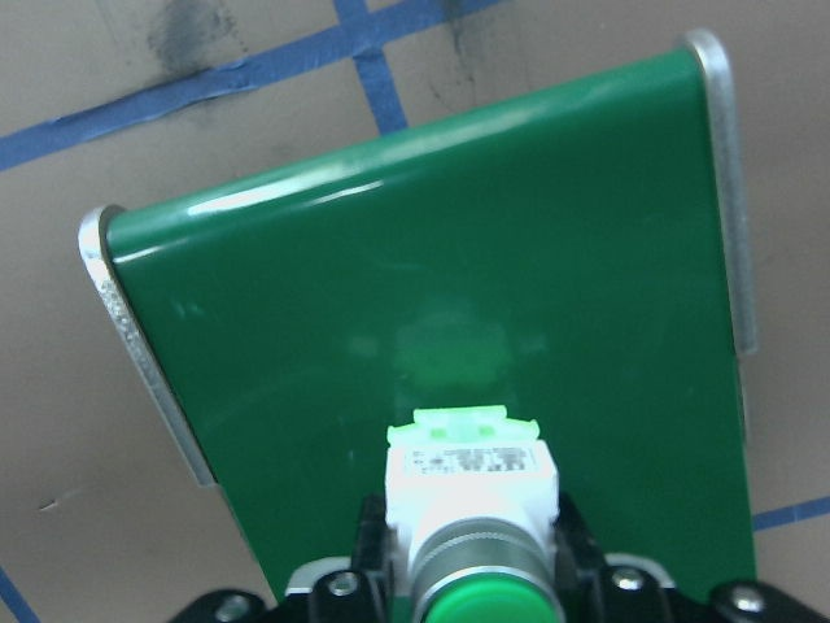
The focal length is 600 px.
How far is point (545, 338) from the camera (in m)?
0.159
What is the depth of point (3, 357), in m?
0.238
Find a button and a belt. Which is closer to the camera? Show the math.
Button: pixel (472, 500), depth ≈ 12.9 cm
Belt: pixel (519, 260), depth ≈ 15.2 cm
Comparison: 12.9 < 15.2
Closer to the camera: button
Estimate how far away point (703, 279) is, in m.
0.154
